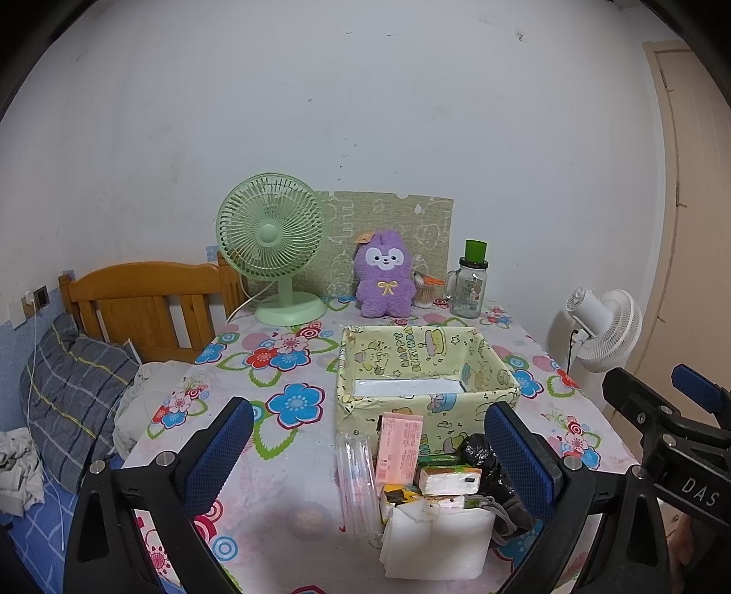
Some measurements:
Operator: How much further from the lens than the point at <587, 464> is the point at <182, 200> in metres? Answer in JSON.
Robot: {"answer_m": 0.375}
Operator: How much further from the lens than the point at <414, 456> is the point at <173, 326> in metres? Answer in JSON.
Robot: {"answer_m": 0.525}
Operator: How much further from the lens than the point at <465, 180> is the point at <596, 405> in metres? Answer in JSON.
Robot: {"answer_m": 0.422}
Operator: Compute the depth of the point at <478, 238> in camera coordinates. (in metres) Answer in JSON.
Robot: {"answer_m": 0.734}
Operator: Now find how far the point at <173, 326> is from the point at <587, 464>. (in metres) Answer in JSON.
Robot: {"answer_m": 1.099}
